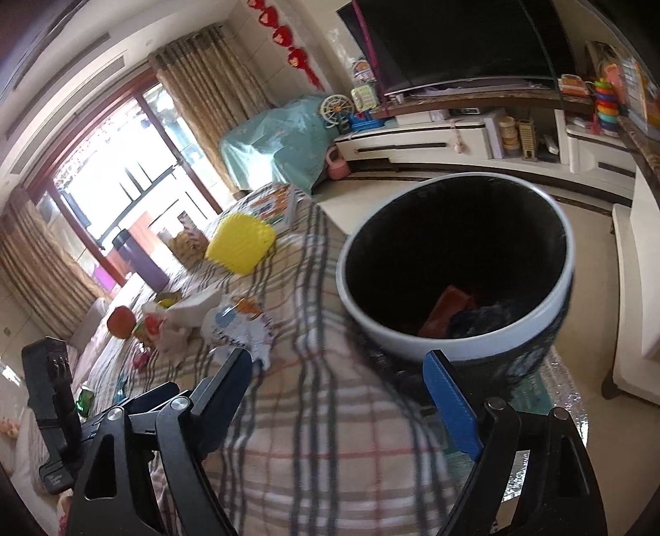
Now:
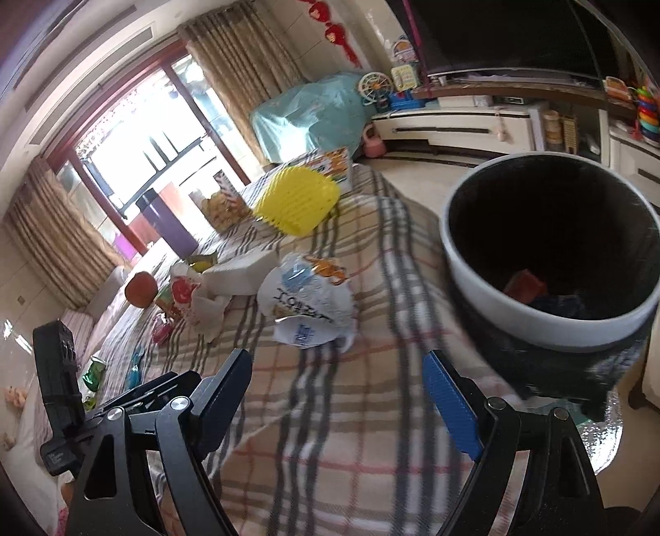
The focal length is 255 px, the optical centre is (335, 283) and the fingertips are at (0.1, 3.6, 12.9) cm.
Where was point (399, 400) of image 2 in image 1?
[298, 404]
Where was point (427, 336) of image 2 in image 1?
[315, 355]
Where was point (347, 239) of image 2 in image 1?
[276, 277]
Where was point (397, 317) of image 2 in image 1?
[297, 341]
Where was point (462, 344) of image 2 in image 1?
[345, 360]
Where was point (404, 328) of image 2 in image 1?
[302, 349]
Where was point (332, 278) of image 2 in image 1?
[250, 315]
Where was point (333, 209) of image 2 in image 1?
[271, 248]
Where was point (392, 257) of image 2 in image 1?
[301, 291]
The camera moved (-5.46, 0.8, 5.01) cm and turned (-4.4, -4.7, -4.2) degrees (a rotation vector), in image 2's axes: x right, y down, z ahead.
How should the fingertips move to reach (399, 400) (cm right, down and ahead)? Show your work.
In image 1: (298, 404)
Lens distortion: too large to triangulate
Estimated depth ≈ 12.6 cm
Right of the camera ≈ 3.5 cm
Down from the camera ≈ 6.5 cm
From the fingertips = (right, down, depth) − fingertips = (3.5, 6.5, 12.6) − (0.1, 3.6, 12.9) = (3.4, 2.9, -0.3) cm
If I closed now, would that point be between the fingertips? no
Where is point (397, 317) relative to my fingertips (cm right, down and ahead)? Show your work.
In image 1: (297, 341)
Lens distortion: small
Corrected for the turn = (297, 341) rotated by (4.4, 4.7, 4.2) degrees = (315, 318)
Shift in x = 315 − 397 = -82 px
Pixels from centre = 315 − 335 = -20 px
Depth = (focal length × move right − pixels from centre × move ahead) / shift = (255 × (-5.46) − (-20) × 5.01) / (-82) = (-1392.3 − (-100.2)) / (-82) = -1292.1 / (-82) = 15.8 cm
Right of the camera = (x − centre x) × depth / focal length = (397 − 335) × 15.8 / 255 = 3.8 cm
Down from the camera = (y − centre y) × depth / focal length = (317 − 283) × 15.8 / 255 = 2.1 cm
From the fingertips = (right, down, depth) − fingertips = (3.8, 2.1, 15.8) − (0.1, 3.6, 12.9) = (3.7, -1.5, 2.9) cm
If I closed now, would that point be between the fingertips? no
